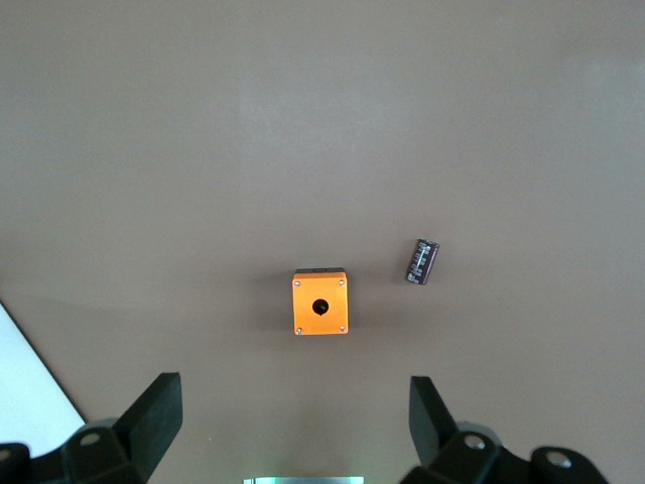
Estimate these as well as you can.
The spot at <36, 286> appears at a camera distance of 57.7cm.
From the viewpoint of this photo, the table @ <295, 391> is 60.6cm away.
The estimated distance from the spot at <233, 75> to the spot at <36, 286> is 42.7cm.
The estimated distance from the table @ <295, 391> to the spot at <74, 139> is 49.0cm.
